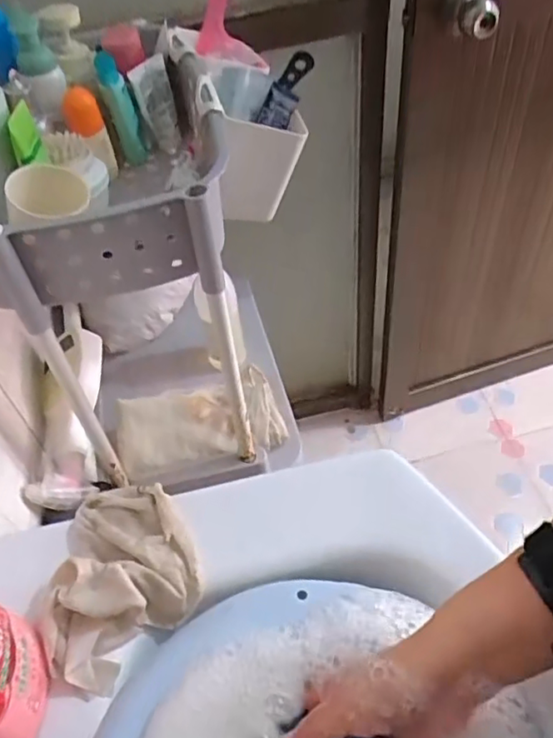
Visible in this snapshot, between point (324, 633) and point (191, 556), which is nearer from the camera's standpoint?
point (324, 633)

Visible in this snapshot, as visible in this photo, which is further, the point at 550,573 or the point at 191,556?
the point at 191,556

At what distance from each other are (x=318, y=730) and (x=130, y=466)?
1.697 ft

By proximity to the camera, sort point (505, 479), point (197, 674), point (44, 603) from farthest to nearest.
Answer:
1. point (505, 479)
2. point (44, 603)
3. point (197, 674)

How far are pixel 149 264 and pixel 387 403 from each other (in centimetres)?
103.8

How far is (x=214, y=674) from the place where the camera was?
1.331ft

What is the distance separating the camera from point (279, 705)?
15.85 inches

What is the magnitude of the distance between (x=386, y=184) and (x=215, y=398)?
1.558 meters

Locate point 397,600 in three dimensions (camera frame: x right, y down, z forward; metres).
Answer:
(0.090, 0.171, 0.438)

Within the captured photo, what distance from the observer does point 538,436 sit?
145.9 cm

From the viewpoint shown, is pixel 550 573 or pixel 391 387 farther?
pixel 391 387

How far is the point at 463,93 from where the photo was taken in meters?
0.922

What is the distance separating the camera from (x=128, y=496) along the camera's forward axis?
502mm

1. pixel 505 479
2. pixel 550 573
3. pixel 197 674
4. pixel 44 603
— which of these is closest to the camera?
pixel 550 573

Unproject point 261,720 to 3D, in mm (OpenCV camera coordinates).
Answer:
(-10, 236, 398)

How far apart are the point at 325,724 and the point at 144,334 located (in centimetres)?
73.4

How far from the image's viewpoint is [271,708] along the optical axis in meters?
0.402

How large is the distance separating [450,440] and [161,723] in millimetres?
1198

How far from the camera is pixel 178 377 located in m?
0.981

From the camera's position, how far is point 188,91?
69.4 cm

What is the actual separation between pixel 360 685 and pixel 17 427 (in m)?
0.528

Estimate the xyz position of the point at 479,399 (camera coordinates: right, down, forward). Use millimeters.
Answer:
(521, 78, 1522)

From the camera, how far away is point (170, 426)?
2.747 ft
